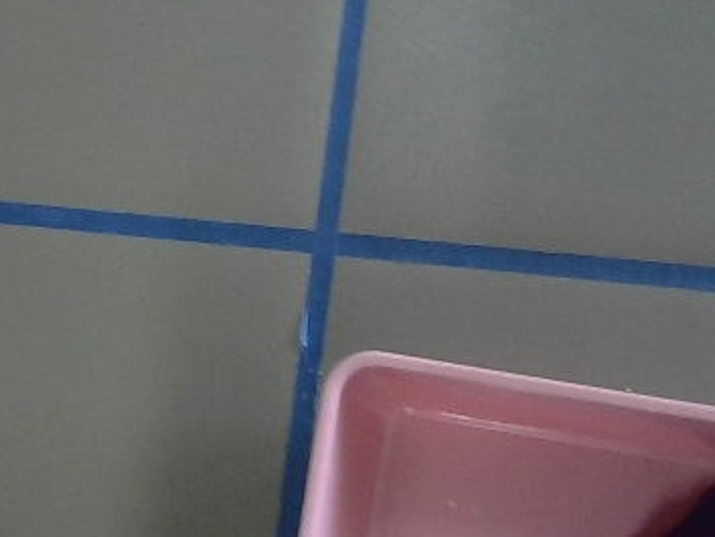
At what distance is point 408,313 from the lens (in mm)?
383

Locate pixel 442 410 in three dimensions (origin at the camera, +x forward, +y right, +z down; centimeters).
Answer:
(35.9, 3.3, 5.5)

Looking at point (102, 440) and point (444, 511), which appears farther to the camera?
point (102, 440)

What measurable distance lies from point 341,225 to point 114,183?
10.2 centimetres

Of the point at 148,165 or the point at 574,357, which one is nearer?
the point at 574,357

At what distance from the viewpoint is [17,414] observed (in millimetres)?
393

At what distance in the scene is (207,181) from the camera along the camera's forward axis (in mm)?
405

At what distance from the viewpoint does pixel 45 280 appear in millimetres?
404

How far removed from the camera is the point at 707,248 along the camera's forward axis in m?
0.38

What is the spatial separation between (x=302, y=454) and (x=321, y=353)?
0.04 metres

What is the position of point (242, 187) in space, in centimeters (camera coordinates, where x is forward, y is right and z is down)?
(40.2, -4.9, -3.5)

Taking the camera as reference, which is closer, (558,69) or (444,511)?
(444,511)

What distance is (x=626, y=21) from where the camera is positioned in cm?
39.9

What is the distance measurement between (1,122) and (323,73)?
0.481ft

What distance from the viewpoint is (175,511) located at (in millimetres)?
376

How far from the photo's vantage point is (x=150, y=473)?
381 mm

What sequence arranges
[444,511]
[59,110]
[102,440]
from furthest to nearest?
[59,110] > [102,440] > [444,511]

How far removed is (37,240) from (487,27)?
8.44 inches

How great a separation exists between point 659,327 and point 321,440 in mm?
165

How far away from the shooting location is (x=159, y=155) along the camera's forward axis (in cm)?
41.0

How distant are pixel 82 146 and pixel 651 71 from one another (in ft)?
0.80

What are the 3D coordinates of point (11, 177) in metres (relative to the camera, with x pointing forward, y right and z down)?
(0.416, -0.153, -0.040)

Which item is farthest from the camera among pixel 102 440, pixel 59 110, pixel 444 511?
pixel 59 110
